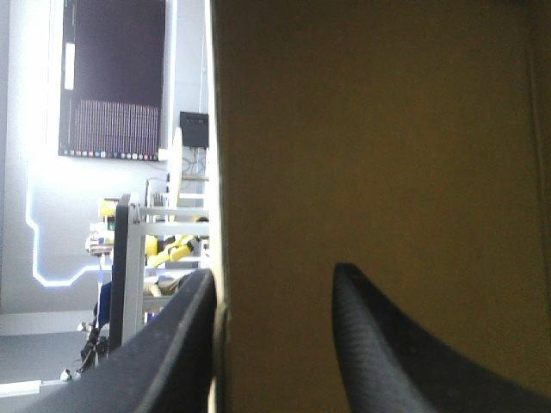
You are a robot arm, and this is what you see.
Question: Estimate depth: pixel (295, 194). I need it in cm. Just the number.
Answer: 16.2

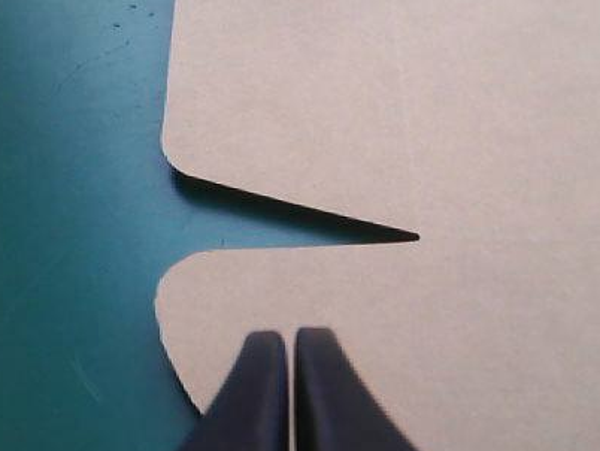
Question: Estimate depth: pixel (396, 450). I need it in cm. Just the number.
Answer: 8.3

